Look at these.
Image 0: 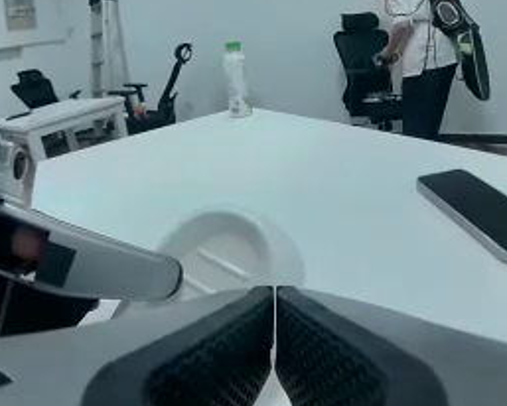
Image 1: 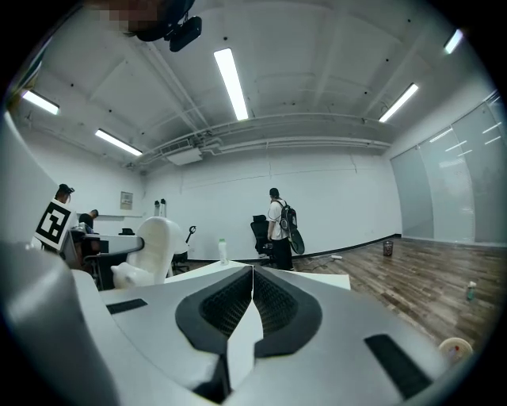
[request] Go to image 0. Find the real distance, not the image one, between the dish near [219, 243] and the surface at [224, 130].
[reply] Looks like 534 millimetres.
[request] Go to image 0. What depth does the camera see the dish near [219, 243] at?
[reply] The depth is 191 millimetres.
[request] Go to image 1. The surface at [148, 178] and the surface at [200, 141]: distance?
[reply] About 2544 millimetres.
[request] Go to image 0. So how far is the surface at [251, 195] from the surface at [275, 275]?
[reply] 244 millimetres
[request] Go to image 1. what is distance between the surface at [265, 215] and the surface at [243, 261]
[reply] Somewhere around 1217 millimetres.
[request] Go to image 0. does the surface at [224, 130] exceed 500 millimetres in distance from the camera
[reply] Yes
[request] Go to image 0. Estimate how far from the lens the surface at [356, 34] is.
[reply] 1992 millimetres.
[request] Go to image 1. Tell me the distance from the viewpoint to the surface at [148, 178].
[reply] Its depth is about 3297 millimetres.
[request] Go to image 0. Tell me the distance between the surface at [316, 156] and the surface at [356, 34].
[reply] approx 2046 millimetres
